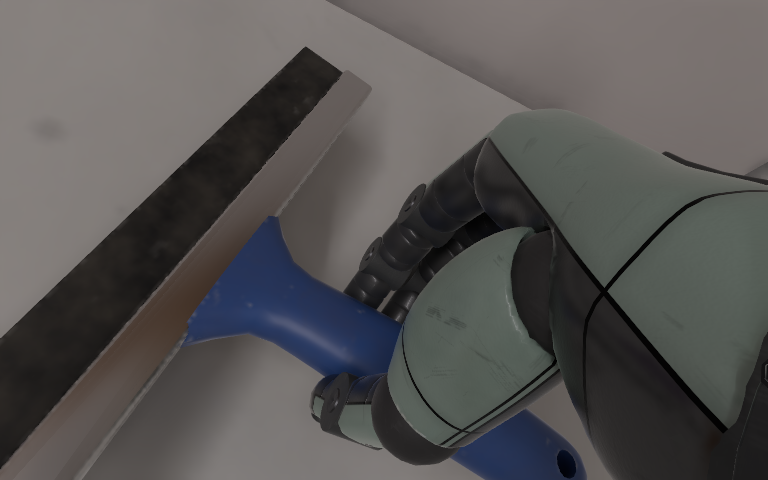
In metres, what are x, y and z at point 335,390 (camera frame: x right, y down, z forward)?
(-0.014, 0.042, 0.149)

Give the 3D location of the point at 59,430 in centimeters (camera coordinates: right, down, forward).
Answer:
(-7.9, 4.7, 13.1)

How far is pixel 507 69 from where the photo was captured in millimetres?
478

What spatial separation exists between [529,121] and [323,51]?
27.5 cm

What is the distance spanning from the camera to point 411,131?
0.37 metres

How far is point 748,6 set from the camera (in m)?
0.42

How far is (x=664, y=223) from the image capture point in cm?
6.8

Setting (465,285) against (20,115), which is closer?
(465,285)

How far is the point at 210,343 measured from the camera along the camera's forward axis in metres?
0.23

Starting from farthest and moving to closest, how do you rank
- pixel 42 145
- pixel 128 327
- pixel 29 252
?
pixel 42 145
pixel 29 252
pixel 128 327

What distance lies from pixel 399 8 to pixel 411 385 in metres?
0.39

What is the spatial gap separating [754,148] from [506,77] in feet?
0.91

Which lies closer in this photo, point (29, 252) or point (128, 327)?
point (128, 327)

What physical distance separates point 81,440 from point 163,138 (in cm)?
17.3

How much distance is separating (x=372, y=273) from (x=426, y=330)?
0.285 ft

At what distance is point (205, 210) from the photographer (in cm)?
18.5

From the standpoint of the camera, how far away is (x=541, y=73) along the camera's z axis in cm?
48.0

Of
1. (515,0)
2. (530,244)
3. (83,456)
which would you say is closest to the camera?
(530,244)

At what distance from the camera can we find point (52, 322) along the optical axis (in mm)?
146

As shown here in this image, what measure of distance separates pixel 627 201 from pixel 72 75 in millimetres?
272

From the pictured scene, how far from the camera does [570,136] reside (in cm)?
10.5

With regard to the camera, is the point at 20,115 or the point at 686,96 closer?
the point at 20,115

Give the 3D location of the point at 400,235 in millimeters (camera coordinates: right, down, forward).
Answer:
(5, -1, 176)
